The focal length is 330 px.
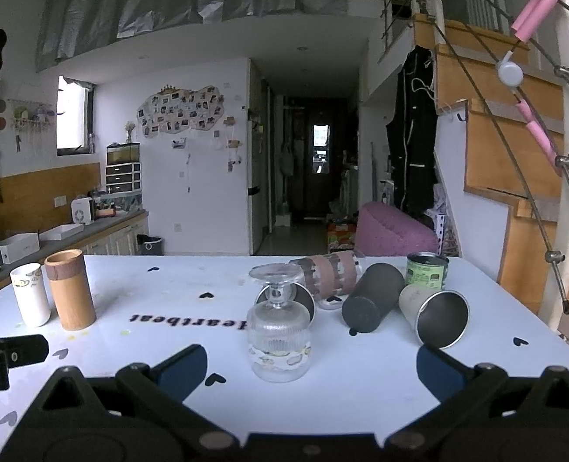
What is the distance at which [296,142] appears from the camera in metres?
4.478

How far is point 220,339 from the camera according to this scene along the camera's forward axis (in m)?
0.421

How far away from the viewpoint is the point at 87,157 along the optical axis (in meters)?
2.763

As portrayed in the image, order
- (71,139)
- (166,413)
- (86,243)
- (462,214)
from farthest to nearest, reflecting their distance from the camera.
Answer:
(71,139)
(86,243)
(462,214)
(166,413)

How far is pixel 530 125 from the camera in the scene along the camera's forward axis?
0.422 meters

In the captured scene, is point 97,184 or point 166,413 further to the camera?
point 97,184

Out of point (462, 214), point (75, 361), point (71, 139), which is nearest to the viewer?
point (75, 361)

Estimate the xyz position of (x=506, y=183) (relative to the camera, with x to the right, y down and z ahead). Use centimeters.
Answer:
(57.9, -14.4, 71.1)

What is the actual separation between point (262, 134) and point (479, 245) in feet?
9.753

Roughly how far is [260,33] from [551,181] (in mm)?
2106

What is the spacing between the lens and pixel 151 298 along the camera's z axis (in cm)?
54.8

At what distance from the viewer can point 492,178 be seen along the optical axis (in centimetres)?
71.5

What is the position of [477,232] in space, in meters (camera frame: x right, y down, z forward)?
(0.462, -0.007, 0.686)

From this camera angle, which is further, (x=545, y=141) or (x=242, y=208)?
(x=242, y=208)

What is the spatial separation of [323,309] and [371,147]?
240.2cm

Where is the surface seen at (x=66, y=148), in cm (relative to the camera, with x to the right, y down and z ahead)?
(-204.3, -82.4, 247.7)

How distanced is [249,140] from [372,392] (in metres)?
2.778

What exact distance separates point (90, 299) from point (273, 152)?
3.760 metres

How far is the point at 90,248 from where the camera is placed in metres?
2.120

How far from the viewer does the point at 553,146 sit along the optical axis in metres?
0.398

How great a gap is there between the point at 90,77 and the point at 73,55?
29.53 inches

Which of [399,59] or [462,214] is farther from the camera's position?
[399,59]

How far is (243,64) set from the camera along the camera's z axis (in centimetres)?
267.8
